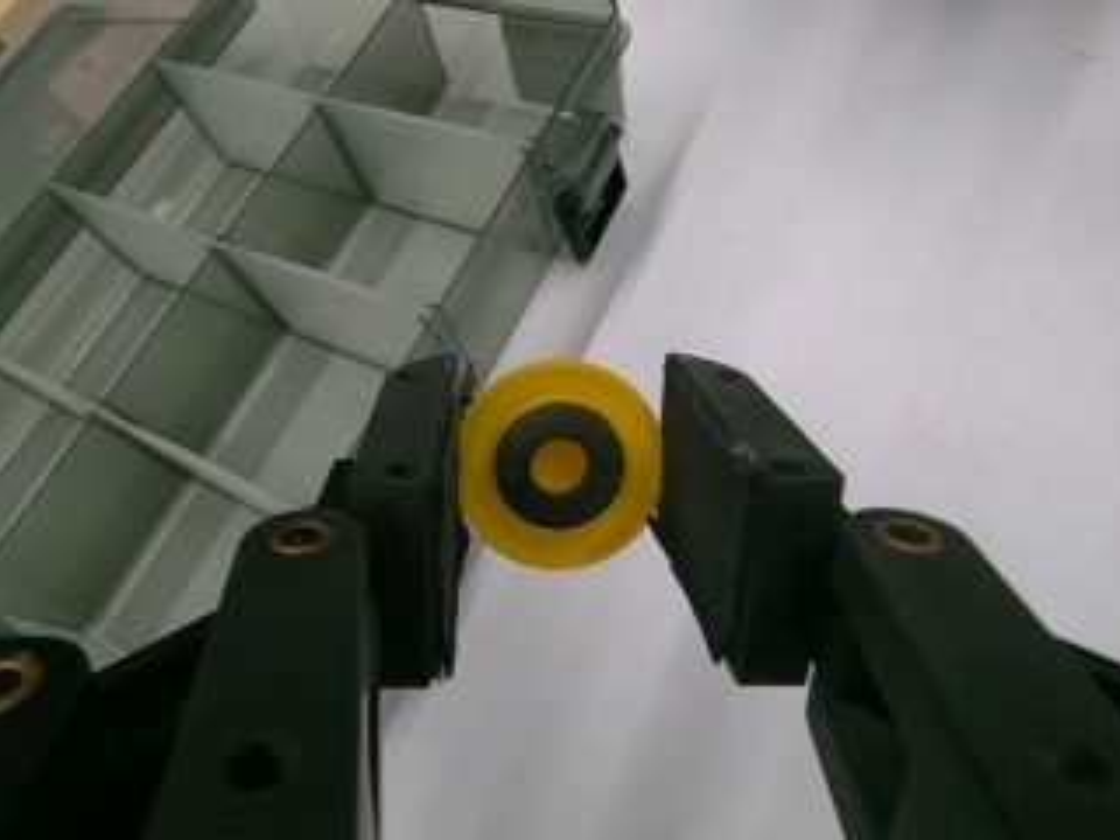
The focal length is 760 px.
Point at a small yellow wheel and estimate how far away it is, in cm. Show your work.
Location: (558, 432)
Endpoints: (560, 362), (560, 568)
Size in the image = 568 - 362 = 206 px
Real size ≈ 2.6 cm
Distance = focal length · real size / size in the image = 760 · 2.6 / 206 = 9.6 cm
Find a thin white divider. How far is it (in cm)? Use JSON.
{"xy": [334, 309], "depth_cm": 18.4}
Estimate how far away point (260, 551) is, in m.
0.07
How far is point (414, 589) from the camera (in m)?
0.08
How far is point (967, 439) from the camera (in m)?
0.17
